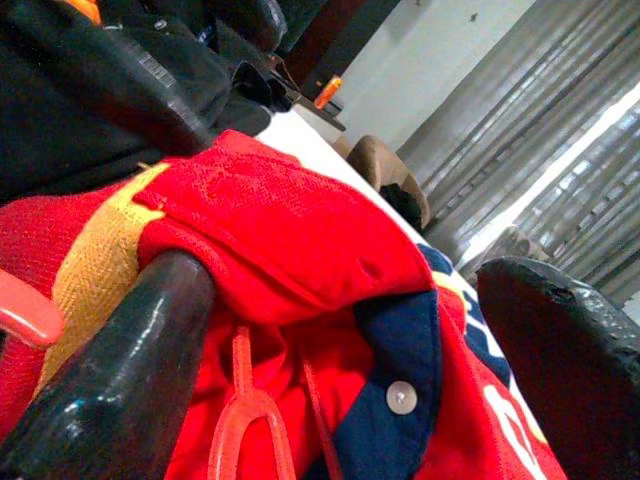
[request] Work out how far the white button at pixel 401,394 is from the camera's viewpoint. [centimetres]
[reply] 14.7
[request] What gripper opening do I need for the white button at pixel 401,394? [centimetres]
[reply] 1.1
